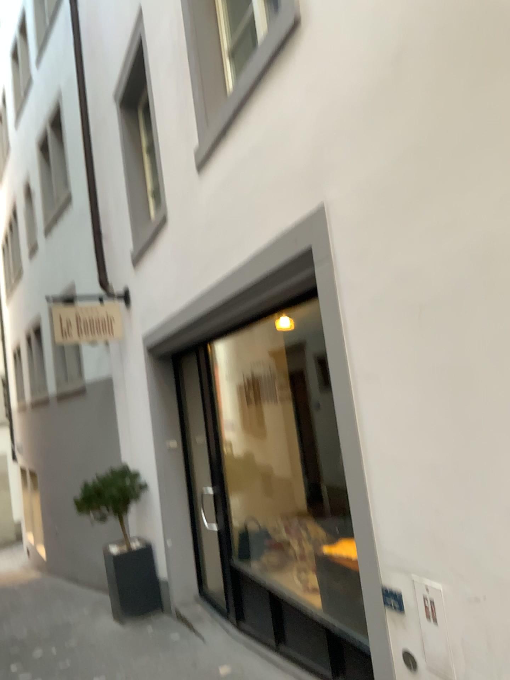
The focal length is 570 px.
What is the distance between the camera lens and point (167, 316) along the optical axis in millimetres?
4543

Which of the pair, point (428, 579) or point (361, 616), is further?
point (361, 616)

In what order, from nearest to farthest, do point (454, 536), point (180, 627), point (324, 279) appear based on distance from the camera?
point (454, 536), point (324, 279), point (180, 627)

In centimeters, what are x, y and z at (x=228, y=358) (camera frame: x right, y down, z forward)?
(-21, 22, 480)

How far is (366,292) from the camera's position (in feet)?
6.87

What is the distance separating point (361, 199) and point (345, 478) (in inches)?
43.7

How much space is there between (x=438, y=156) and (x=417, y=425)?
2.81ft

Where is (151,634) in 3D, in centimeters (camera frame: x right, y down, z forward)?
(-86, 253, 477)

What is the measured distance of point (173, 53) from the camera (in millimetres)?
4039

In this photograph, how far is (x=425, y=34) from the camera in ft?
5.62

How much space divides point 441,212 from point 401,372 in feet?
1.81

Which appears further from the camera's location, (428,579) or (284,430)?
(284,430)

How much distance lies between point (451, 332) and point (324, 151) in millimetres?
963

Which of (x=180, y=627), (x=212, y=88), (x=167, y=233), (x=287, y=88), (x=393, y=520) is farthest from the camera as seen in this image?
(x=180, y=627)

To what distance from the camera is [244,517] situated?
4660mm

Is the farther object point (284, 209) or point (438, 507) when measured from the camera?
point (284, 209)

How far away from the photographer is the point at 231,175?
10.7 ft

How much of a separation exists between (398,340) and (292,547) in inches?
118

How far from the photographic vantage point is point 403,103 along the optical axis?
1.83 m

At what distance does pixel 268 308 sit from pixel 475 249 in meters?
1.70

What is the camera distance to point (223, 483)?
467cm

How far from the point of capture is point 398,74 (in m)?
1.84

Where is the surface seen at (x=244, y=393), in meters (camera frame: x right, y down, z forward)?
(-0.08, 0.51, 4.79)
